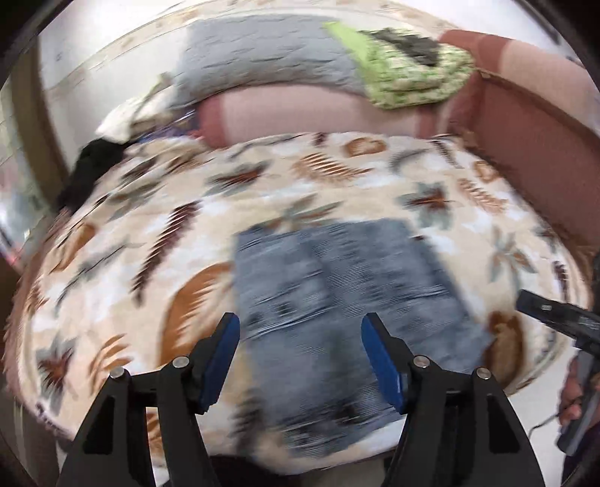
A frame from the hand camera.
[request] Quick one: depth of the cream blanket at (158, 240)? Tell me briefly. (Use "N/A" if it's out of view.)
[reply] Around 0.325 meters.
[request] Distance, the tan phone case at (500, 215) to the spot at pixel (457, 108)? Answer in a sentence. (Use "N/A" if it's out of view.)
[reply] N/A
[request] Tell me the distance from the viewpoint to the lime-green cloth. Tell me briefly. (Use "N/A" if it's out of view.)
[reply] 0.439 meters.
